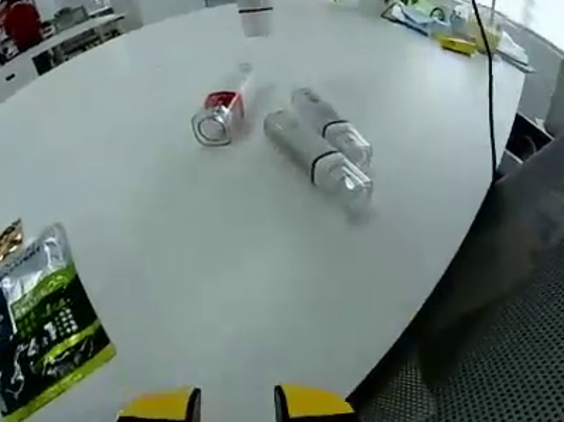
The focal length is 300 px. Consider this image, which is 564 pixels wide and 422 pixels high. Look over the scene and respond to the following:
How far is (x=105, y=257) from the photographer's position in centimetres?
20.0

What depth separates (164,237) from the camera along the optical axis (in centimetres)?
21.3

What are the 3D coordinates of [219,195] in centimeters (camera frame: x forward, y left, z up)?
(24.2, 5.1, 1.3)

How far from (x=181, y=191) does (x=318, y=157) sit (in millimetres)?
118

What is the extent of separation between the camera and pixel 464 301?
0.581ft

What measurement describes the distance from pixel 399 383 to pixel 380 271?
0.075 meters

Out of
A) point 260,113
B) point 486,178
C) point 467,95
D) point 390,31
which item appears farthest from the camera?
point 390,31

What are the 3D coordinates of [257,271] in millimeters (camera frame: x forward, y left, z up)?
(194, 16, -40)

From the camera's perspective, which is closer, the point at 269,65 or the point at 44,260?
the point at 44,260

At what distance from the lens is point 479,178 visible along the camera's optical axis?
26.7 cm

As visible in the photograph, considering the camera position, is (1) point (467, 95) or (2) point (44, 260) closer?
(2) point (44, 260)

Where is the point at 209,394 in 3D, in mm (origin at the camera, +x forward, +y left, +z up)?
(138, 37, -100)

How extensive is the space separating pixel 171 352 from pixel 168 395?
77 millimetres

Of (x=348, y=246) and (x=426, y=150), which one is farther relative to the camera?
(x=426, y=150)

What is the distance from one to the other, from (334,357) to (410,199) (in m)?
0.150

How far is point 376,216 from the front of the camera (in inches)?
8.94

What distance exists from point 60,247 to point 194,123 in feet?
0.577

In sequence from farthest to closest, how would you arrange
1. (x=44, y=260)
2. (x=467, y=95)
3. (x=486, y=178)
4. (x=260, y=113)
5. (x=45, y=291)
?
(x=467, y=95) > (x=260, y=113) > (x=486, y=178) > (x=44, y=260) > (x=45, y=291)

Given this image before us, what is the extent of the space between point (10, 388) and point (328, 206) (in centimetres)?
28.6

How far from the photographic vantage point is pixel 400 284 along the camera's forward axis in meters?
0.187

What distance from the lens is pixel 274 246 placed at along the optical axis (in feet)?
0.681

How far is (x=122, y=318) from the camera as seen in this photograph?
16.7cm

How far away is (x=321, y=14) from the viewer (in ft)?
2.708
